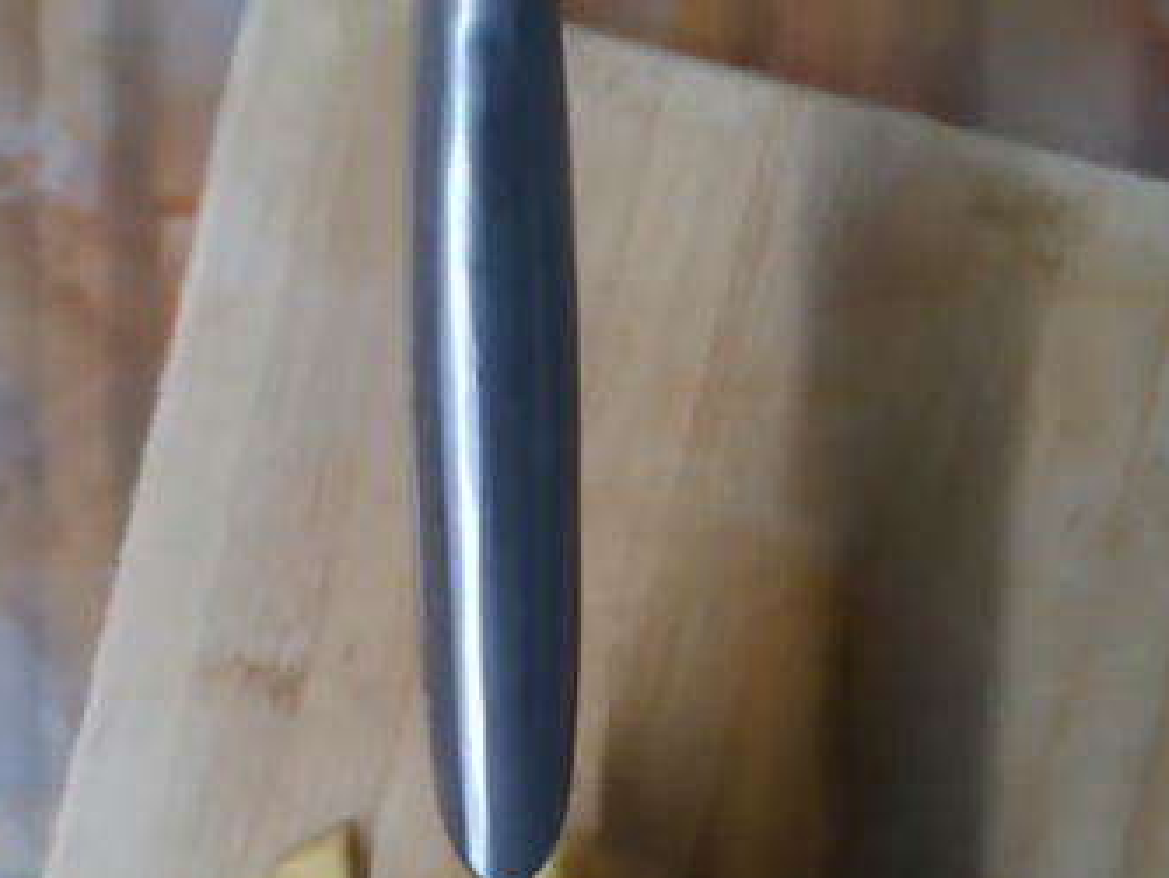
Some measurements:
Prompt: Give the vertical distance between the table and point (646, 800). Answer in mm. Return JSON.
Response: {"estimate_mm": 16}

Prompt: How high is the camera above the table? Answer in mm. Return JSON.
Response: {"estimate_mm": 317}

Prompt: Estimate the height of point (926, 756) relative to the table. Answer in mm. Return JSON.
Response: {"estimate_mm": 16}

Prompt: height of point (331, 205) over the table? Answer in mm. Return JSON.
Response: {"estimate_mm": 18}

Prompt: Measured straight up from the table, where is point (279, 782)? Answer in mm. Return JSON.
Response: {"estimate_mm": 17}

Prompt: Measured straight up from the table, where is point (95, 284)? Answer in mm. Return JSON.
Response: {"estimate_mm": 0}

